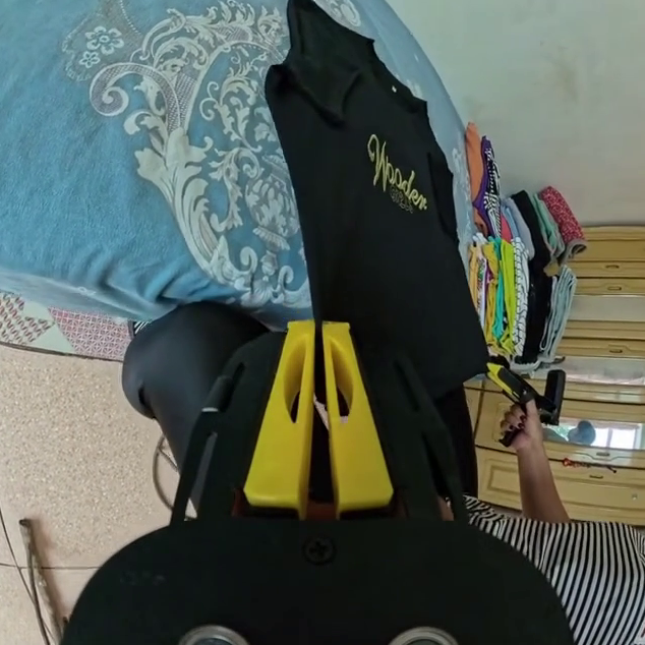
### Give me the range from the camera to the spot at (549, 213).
about 5.2 feet

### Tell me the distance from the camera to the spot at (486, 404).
about 7.6 feet

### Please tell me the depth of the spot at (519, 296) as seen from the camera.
about 3.6 feet

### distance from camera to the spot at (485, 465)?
about 7.2 feet

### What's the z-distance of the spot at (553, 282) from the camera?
about 4.8 feet

